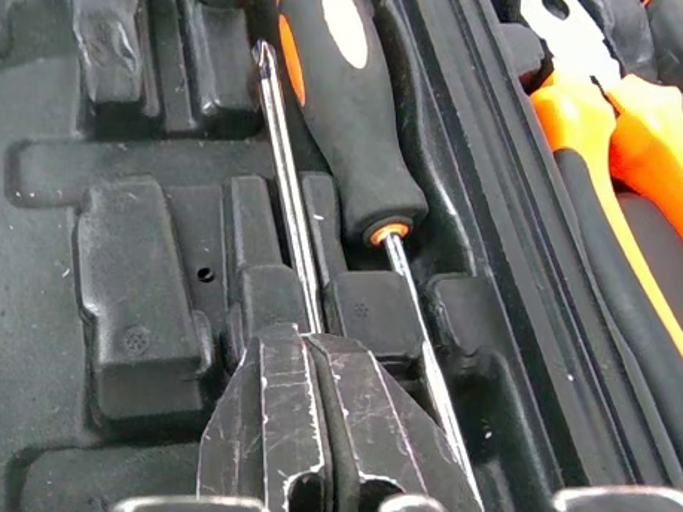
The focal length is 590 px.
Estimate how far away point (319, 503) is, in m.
0.065
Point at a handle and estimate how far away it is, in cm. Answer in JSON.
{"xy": [345, 88], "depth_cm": 13.9}
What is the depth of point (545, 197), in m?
0.132
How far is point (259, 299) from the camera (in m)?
0.116
